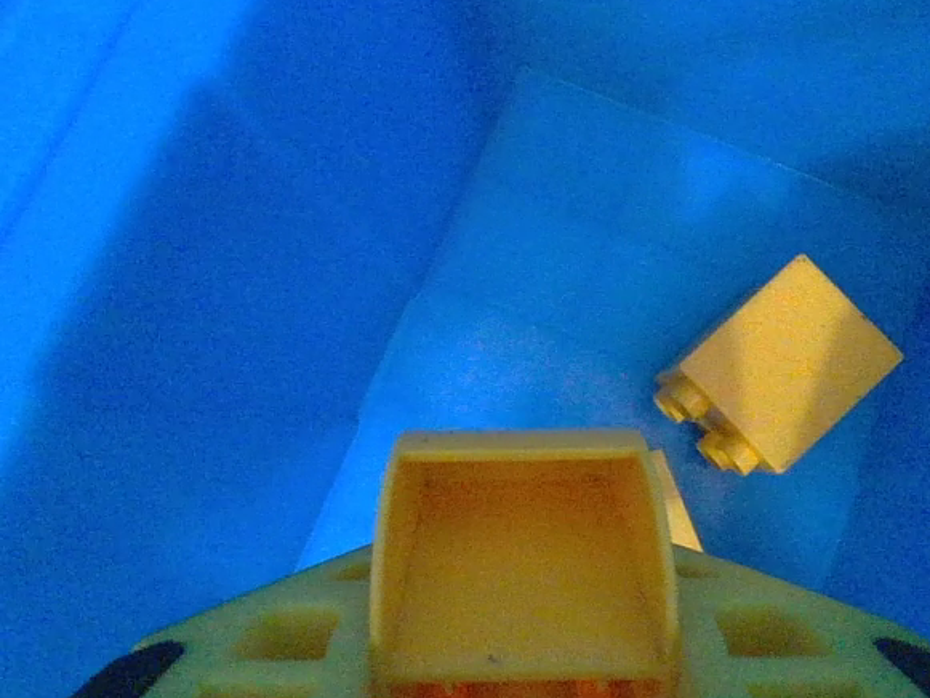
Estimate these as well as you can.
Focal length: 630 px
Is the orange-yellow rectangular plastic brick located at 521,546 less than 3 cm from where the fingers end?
Yep
